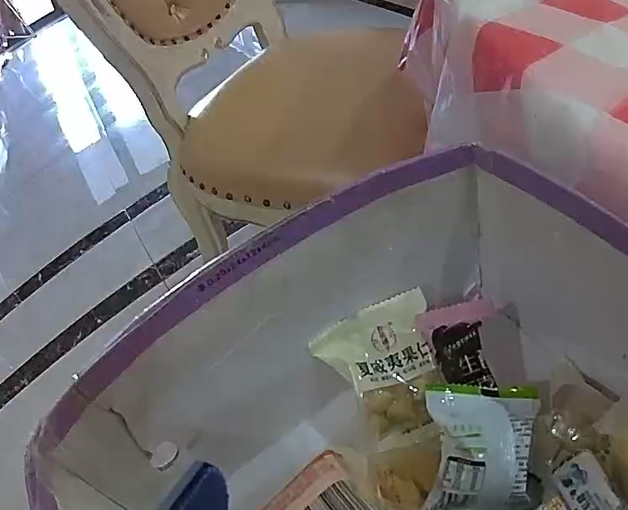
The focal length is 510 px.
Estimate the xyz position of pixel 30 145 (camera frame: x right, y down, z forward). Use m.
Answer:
(-1.423, -0.565, 2.227)

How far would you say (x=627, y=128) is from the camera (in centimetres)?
20.1

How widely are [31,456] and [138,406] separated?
59 mm

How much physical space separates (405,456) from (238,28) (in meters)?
0.95

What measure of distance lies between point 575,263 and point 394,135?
20.44 inches

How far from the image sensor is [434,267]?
0.27 meters

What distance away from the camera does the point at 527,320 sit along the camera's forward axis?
273 mm

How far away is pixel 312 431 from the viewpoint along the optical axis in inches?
10.87

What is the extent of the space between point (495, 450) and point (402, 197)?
12.3cm

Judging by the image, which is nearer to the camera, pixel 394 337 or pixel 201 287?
pixel 201 287

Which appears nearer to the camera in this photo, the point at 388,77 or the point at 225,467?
the point at 225,467

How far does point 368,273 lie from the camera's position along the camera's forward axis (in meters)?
0.26

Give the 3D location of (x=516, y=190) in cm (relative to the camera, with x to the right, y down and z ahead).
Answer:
(9.1, -3.1, 22.2)

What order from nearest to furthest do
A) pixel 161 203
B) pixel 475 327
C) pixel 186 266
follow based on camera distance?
pixel 475 327 → pixel 186 266 → pixel 161 203

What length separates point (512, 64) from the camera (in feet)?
0.85

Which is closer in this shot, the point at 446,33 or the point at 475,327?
the point at 475,327

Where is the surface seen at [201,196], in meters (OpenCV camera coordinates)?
(-0.195, -0.102, 0.867)

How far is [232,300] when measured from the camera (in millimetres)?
225

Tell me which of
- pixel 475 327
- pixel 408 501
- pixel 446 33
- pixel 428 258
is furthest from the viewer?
pixel 446 33

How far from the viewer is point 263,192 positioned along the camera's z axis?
2.469 feet

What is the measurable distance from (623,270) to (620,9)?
24.6 centimetres

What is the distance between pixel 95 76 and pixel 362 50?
2.26 m

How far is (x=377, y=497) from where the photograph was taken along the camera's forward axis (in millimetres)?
184
